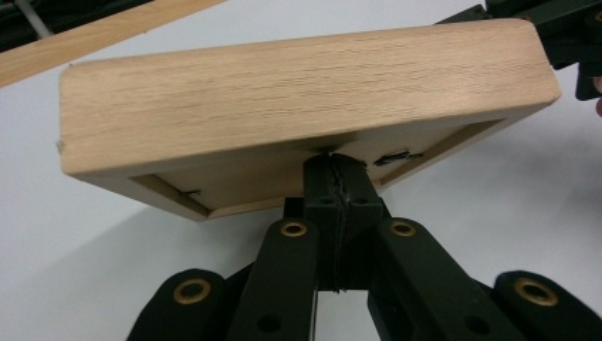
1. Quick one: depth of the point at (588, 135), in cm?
22.5
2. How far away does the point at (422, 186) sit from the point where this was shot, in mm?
196
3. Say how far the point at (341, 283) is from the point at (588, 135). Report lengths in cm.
25.3
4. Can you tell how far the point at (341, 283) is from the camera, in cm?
8.3
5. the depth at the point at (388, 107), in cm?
8.2
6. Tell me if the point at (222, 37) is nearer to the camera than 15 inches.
yep
